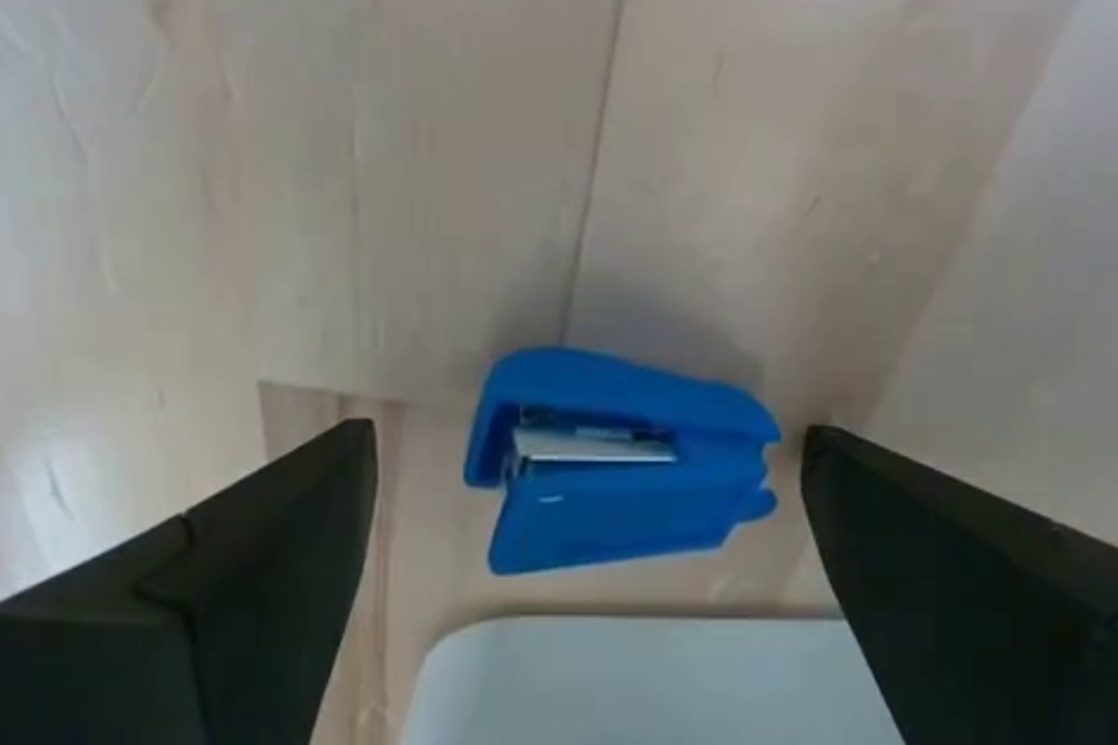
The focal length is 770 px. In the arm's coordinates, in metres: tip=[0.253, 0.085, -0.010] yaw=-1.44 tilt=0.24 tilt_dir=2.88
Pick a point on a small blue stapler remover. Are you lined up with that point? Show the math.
Small blue stapler remover: at (618, 445)
Going straight down, the gripper lands at: (599, 455)
Error right in the picture: about 0.002 m
Error up in the picture: about 0.014 m
Picture right, in the arm's axes = (cos(yaw), sin(yaw)) = (cos(-1.44), sin(-1.44)) = (0.130, -0.991)
Picture up, in the arm's axes = (-sin(yaw), cos(yaw)) = (0.991, 0.130)
Move = error right * picture right + error up * picture up = 0.002 * (0.130, -0.991) + 0.014 * (0.991, 0.130) = (0.014, 0.000) m
New position = tip + move = (0.253, 0.085) + (0.014, 0.000) = (0.267, 0.085) m
Distance to move = sqrt(0.014^2 + 0.000^2) = 0.014 m
Lined up (within 0.02 m)? 0.014 < 0.02, so yes
